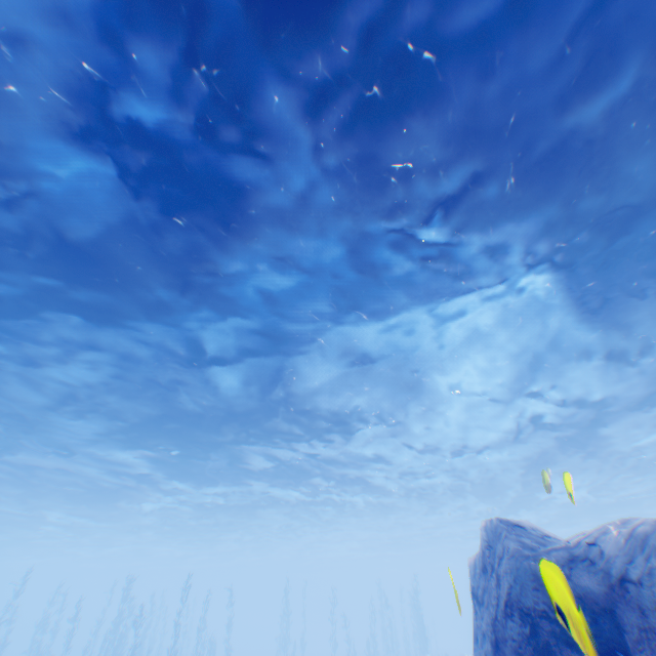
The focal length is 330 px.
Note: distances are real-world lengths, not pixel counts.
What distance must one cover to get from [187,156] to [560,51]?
7.12 meters

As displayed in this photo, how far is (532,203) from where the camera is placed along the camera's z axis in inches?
306

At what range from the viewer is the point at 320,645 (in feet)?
212

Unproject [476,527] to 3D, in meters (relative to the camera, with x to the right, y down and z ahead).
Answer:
(18.10, 24.37, 40.09)

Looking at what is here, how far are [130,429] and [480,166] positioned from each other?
1890 cm

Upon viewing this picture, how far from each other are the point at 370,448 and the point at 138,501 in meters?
21.9

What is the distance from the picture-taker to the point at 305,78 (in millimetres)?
5859

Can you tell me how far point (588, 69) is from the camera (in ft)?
19.1

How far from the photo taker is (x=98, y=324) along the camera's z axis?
10742 mm

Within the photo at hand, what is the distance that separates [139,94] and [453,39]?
5.59 m

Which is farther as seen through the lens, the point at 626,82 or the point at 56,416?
the point at 56,416

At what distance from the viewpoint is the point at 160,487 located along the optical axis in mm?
24906

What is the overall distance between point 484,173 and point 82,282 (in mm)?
10870

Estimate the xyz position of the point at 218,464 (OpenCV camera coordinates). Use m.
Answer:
(-7.08, 8.88, 21.28)

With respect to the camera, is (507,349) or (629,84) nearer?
(629,84)

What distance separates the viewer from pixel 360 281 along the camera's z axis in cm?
952

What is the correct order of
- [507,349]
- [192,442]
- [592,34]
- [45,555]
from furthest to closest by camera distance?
[45,555] > [192,442] > [507,349] > [592,34]

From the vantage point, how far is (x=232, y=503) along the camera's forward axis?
95.6ft

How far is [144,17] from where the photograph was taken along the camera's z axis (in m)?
5.23

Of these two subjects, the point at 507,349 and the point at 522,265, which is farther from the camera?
the point at 507,349

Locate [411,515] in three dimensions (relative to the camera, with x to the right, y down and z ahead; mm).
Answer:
(8667, 19408, 34031)

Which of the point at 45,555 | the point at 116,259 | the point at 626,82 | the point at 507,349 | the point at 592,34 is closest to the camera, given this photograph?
the point at 592,34

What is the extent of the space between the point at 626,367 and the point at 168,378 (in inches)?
731
